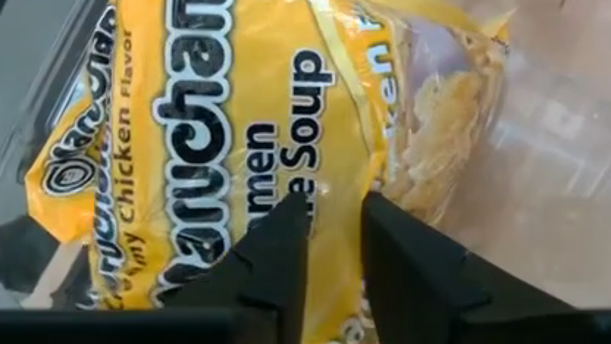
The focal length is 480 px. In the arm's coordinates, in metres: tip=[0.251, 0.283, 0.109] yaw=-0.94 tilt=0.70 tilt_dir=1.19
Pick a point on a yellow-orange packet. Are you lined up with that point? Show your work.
Yellow-orange packet: at (254, 113)
Where the gripper would land, going straight down: (330, 216)
Error right in the picture ~ -0.013 m
Error up in the picture ~ 0.022 m
Picture right, in the arm's axes = (cos(yaw), sin(yaw)) = (cos(-0.94), sin(-0.94)) = (0.590, -0.808)
Picture up, in the arm's axes = (-sin(yaw), cos(yaw)) = (0.808, 0.590)
Move = error right * picture right + error up * picture up = -0.013 * (0.590, -0.808) + 0.022 * (0.808, 0.590) = (0.010, 0.023) m
Target = tip + move = (0.251, 0.283) + (0.010, 0.023) = (0.261, 0.306) m
Distance to move = sqrt(0.010**2 + 0.023**2) = 0.025 m
Lined up (within 0.02 m)? 0.025 >= 0.02, so no
